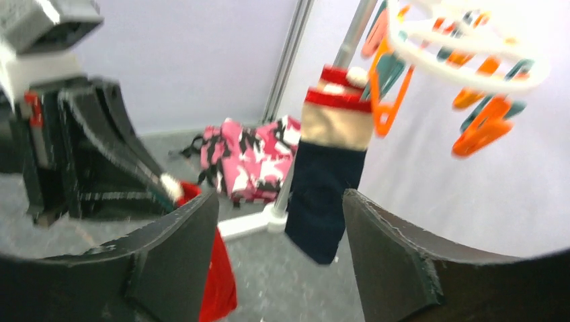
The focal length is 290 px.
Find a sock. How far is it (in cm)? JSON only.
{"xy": [337, 124], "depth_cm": 29.5}
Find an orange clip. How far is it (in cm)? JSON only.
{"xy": [489, 127], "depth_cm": 21.7}
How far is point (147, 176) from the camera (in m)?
0.21
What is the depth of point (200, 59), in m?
0.74
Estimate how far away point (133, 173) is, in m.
0.21
